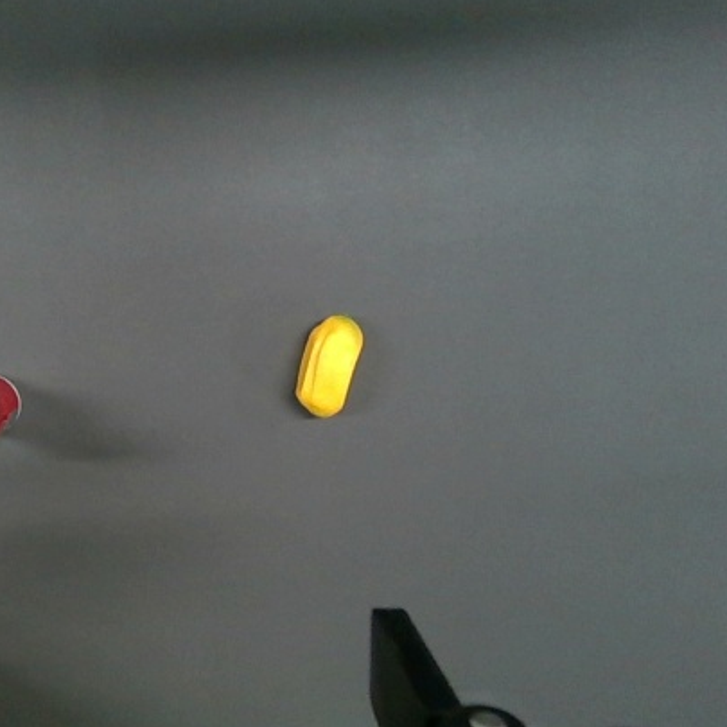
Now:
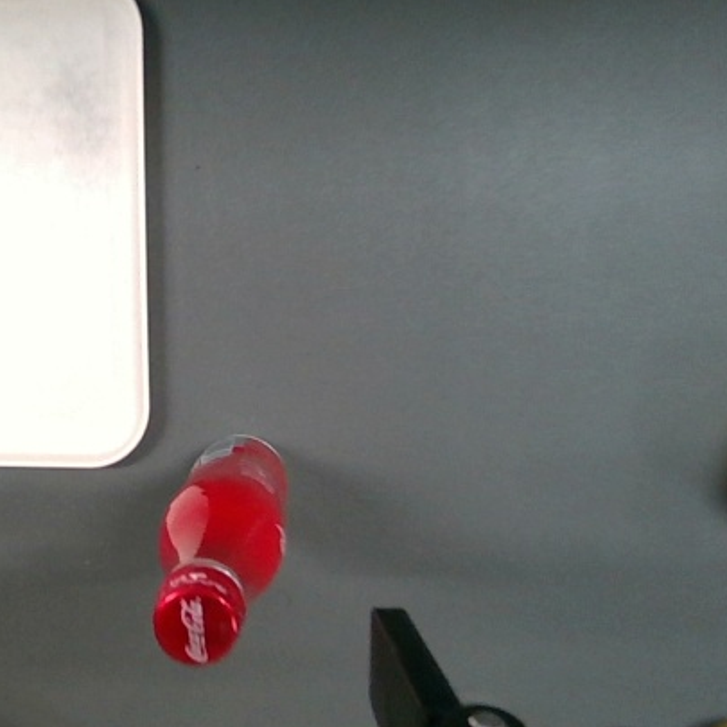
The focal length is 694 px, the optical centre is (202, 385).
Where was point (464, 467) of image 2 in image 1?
[128, 387]
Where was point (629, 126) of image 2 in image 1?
[211, 168]
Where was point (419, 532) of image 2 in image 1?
[105, 430]
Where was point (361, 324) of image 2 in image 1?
[56, 299]
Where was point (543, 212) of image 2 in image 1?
[163, 224]
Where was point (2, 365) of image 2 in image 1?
out of view
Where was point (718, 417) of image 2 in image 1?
[280, 349]
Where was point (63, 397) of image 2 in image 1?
out of view
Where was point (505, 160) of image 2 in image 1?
[137, 191]
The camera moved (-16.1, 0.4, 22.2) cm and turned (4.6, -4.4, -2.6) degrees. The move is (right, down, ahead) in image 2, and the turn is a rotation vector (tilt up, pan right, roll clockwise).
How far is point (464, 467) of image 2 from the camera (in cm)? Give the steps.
Same point in image 1: (128, 387)
Lens distortion: small
Corrected for the turn = (128, 387) rotated by (-4.6, 4.4, 2.6) degrees = (180, 441)
Shift in x = 180 − 464 = -284 px
Pixels from centre = 180 − 202 = -22 px
Depth = (focal length × move right − pixels from centre × move ahead) / shift = (694 × (-16.1) − (-22) × 22.2) / (-284) = (-11173.4 − (-488.4)) / (-284) = -10685 / (-284) = 37.6 cm
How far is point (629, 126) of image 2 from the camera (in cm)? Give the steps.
Same point in image 1: (211, 168)
Lens distortion: small
Corrected for the turn = (211, 168) rotated by (-4.6, 4.4, 2.6) degrees = (272, 229)
Shift in x = 272 − 629 = -357 px
Pixels from centre = 272 − 202 = 70 px
Depth = (focal length × move right − pixels from centre × move ahead) / shift = (694 × (-16.1) − 70 × 22.2) / (-357) = (-11173.4 − 1554) / (-357) = -12727.4 / (-357) = 35.7 cm
